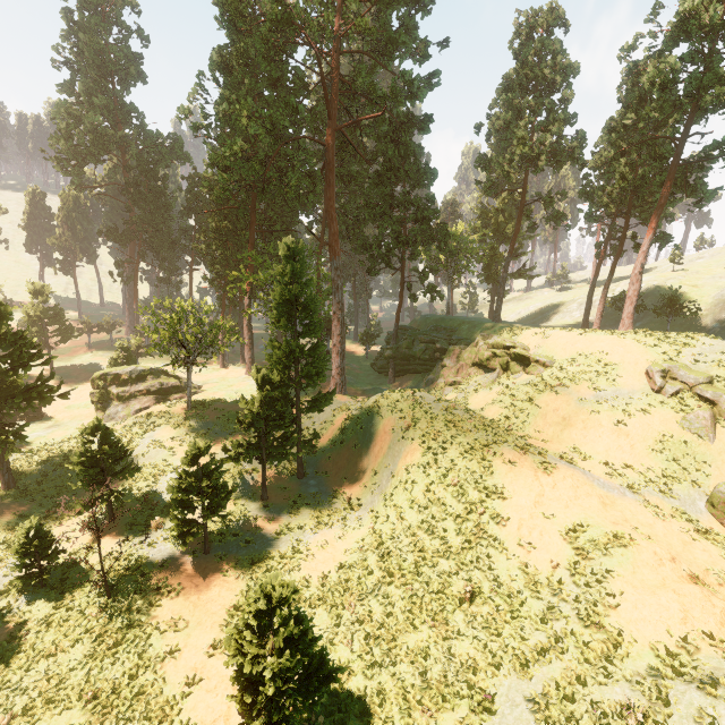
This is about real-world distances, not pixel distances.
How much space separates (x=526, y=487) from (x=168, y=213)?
68404 mm

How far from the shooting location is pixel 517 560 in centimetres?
1512

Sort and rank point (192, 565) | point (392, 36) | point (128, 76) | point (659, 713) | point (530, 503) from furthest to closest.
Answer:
point (128, 76) > point (392, 36) > point (192, 565) > point (530, 503) > point (659, 713)

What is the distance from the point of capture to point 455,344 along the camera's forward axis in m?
40.5

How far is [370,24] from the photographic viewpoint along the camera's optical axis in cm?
6819

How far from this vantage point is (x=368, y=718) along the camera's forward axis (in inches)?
445

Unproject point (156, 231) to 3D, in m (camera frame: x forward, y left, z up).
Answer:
(59.56, 33.78, 21.50)

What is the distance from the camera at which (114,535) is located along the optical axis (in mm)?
19656

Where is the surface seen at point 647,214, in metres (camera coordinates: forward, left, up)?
(34.53, -27.14, 14.08)

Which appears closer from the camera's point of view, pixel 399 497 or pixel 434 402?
pixel 399 497

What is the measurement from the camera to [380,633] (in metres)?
13.9

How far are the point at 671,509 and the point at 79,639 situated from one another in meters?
27.1

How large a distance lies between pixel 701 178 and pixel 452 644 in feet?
124

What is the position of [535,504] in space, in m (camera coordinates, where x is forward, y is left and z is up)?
(16.75, -7.98, -6.57)

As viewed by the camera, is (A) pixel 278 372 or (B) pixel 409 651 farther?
(A) pixel 278 372

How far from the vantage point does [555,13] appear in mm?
33531

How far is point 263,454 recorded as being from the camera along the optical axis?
74.7ft

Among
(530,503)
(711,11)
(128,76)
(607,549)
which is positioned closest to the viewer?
(607,549)

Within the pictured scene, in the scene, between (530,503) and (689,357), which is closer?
(530,503)

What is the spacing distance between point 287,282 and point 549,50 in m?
34.3

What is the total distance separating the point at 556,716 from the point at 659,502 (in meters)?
13.2

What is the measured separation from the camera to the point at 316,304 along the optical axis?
23.5 meters

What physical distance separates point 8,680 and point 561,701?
18.5m
